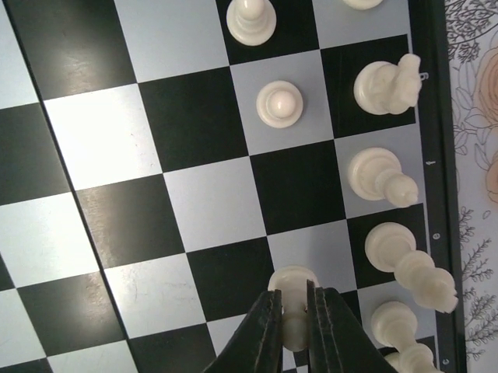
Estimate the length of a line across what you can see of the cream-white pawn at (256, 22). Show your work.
Real span ~ 1.6 cm
Endpoints: (226, 22), (275, 22)
Apparent span = 275 - 226 = 49 px
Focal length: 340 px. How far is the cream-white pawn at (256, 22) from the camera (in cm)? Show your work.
Distance = focal length * real span / apparent span = 340 * 1.6 / 49 = 11.1 cm
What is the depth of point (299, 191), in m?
0.127
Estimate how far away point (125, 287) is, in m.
0.129
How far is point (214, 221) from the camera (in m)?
0.126
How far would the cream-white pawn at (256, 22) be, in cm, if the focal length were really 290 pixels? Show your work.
Distance = focal length * real span / apparent span = 290 * 1.6 / 49 = 9.5 cm
